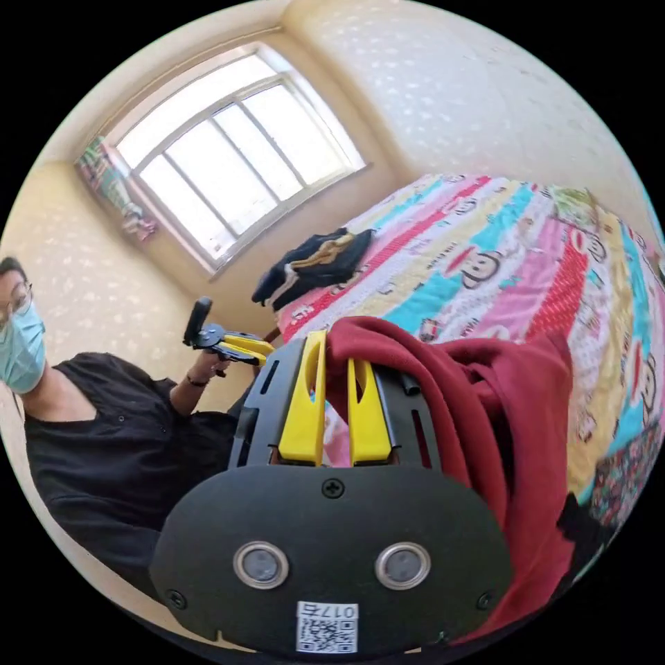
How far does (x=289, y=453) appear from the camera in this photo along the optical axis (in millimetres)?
60

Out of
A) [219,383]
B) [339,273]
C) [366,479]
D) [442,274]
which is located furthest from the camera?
[219,383]

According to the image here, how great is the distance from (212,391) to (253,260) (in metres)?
1.272

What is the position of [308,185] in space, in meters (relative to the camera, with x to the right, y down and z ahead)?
(-0.263, -1.619, 1.681)

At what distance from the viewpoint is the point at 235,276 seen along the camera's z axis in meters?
1.772

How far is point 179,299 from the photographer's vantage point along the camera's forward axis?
146.3cm

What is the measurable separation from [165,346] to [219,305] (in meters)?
0.894

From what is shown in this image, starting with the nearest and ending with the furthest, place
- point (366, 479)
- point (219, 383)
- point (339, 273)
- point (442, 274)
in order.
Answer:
point (366, 479)
point (442, 274)
point (339, 273)
point (219, 383)

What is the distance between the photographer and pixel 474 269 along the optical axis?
532 mm

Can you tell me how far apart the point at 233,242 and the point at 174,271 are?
67.7 centimetres

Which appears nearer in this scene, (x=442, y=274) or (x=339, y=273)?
(x=442, y=274)

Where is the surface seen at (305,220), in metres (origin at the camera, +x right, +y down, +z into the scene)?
(-0.273, -1.167, 1.708)

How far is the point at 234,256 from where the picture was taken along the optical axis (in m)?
1.670

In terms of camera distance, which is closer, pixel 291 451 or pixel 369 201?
pixel 291 451

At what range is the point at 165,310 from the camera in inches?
48.45

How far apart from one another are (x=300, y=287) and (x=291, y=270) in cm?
10.3

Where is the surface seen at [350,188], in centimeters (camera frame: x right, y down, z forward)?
(18.0, -154.2, 163.8)

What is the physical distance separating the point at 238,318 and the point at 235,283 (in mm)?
407

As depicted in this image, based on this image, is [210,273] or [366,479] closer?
[366,479]

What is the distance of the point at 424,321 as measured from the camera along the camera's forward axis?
0.537 meters

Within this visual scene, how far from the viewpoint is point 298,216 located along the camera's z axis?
166.7 cm

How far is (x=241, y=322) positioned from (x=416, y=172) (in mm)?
2481

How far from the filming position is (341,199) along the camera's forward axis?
5.515ft
